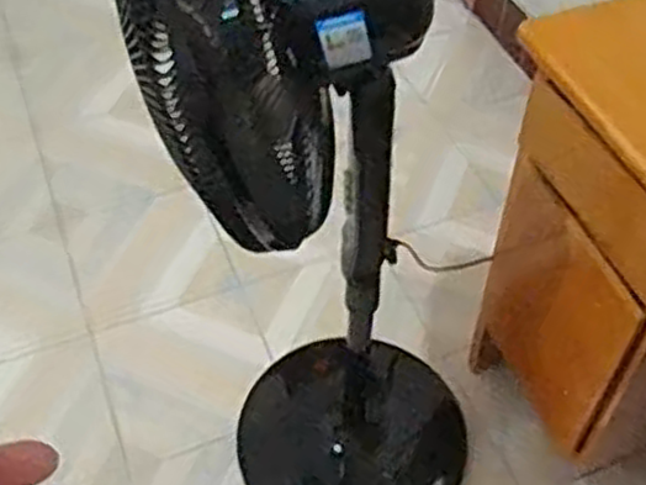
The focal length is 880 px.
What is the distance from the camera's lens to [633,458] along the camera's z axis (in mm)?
1538

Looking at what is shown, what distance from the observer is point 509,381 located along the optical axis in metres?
1.620

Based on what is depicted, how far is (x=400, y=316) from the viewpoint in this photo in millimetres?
1618

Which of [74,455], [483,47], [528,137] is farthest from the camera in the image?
[483,47]

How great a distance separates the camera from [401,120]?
1.984 m

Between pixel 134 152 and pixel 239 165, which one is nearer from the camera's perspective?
pixel 239 165

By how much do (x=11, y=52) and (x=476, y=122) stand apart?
113.7 centimetres

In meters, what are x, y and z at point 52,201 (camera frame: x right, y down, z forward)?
(-0.583, -0.090, 1.901)

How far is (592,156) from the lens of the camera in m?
1.167

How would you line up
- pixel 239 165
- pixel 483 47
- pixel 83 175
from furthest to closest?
1. pixel 483 47
2. pixel 83 175
3. pixel 239 165

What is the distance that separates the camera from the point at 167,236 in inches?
72.80

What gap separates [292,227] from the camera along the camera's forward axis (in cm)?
90.7

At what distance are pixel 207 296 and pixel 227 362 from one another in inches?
6.32

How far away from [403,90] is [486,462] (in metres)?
0.903

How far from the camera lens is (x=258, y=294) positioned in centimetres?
174.8

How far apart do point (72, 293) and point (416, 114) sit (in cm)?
85.2

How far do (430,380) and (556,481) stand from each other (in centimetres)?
27.5

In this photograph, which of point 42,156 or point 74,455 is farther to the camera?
point 42,156

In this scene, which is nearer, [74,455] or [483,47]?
[74,455]

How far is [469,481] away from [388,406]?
0.662ft

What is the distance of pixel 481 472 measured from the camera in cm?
153.2

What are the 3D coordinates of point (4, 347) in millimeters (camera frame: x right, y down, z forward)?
(-584, 189, 1640)

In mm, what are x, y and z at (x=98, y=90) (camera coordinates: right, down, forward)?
(-541, -367, 2100)
